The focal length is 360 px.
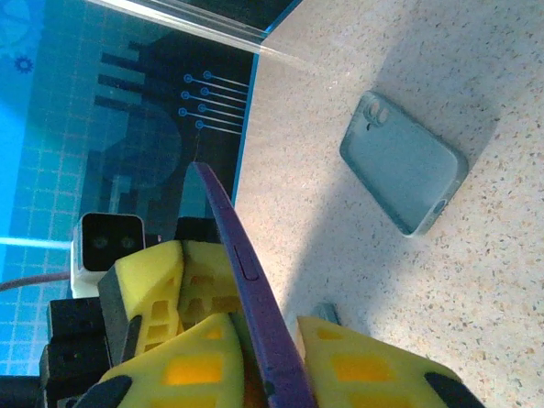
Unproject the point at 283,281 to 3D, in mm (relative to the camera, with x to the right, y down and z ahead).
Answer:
(16, 104, 485)

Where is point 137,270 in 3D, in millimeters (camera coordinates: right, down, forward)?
(-64, 32, 169)

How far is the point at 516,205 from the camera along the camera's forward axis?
211mm

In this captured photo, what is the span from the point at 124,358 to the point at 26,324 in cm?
67.3

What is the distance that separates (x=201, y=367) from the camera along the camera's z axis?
7.2 centimetres

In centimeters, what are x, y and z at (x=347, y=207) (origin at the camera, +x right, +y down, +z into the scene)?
(7.8, 0.4, 37.4)

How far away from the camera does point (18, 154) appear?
2.214 feet

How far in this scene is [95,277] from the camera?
9.13 inches

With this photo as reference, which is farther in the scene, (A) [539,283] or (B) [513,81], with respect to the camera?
(B) [513,81]

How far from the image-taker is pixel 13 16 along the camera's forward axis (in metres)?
0.658

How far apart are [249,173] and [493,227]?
509 millimetres

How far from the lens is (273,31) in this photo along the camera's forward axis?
2.274ft

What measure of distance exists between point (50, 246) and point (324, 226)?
58.0 centimetres

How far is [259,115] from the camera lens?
27.22 inches

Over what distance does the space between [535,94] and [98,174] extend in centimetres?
72.5

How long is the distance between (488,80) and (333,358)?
0.245m

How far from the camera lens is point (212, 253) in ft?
0.581

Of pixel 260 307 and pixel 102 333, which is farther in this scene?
pixel 102 333

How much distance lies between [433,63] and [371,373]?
0.285 metres

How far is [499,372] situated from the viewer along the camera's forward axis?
206mm

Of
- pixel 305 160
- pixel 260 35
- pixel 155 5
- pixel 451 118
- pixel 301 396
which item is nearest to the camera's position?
pixel 301 396

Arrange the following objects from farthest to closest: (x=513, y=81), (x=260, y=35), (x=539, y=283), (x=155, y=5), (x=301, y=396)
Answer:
(x=260, y=35) → (x=155, y=5) → (x=513, y=81) → (x=539, y=283) → (x=301, y=396)
